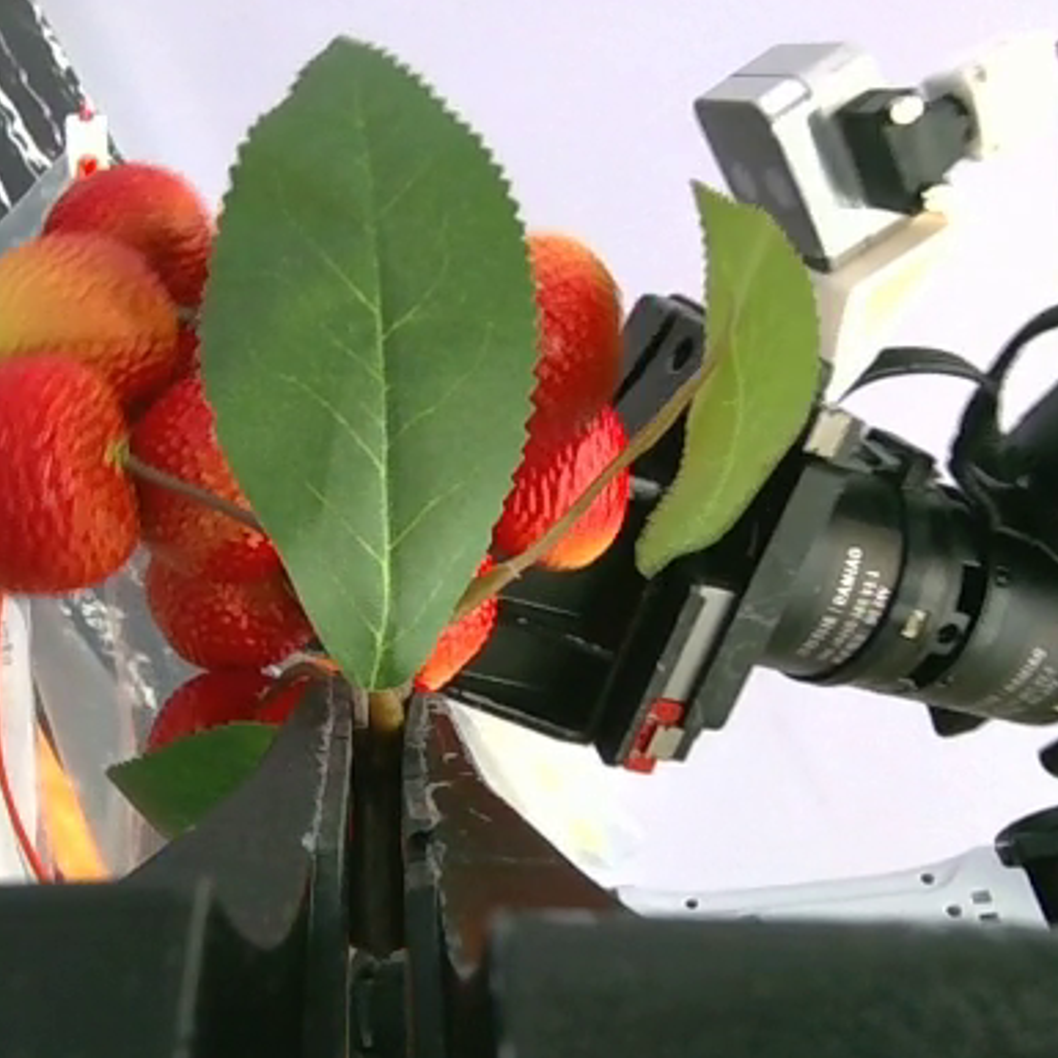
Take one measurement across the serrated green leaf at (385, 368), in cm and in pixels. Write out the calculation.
Physical size ≈ 3.8 cm
Opposite edges: (203, 338), (531, 393)
Size in the image = √((531 - 203)² + (393 - 338)²) = 333 px
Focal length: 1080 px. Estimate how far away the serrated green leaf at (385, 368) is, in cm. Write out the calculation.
Depth = focal length × physical size / size in the image = 1080 × 3.8 / 333 = 12.3 cm
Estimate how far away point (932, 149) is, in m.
0.209
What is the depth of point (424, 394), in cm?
12.1
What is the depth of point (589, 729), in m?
0.257
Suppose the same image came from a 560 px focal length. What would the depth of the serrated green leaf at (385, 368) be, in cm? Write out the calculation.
Depth = focal length × physical size / size in the image = 560 × 3.8 / 333 = 6.4 cm
